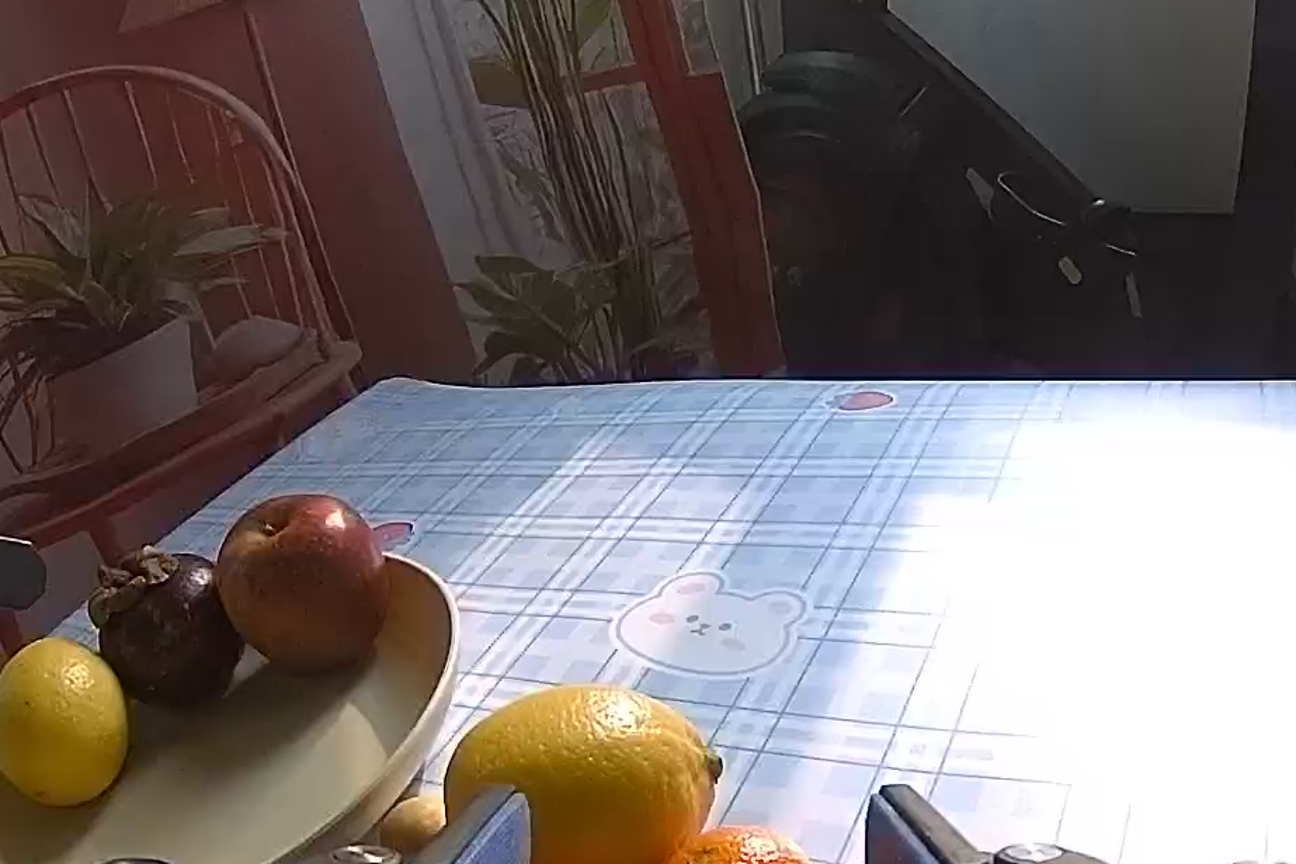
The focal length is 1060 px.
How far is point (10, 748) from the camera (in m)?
0.306
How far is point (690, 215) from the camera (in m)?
1.148
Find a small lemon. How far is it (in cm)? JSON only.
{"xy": [59, 721], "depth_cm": 30.9}
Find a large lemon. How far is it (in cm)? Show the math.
Position in the image: (579, 781)
Opposite edges: (492, 713), (680, 850)
Size in the image = sqrt((680 - 492)^2 + (850 - 713)^2) = 233 px
True size: about 5.4 cm
Distance from the camera = focal length * true size / size in the image = 1060 * 5.4 / 233 = 24.6 cm
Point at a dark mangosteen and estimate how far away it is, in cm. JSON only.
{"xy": [167, 627], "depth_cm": 34.7}
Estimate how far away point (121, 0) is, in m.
0.718
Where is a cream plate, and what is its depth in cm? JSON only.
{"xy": [249, 788], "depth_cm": 32.0}
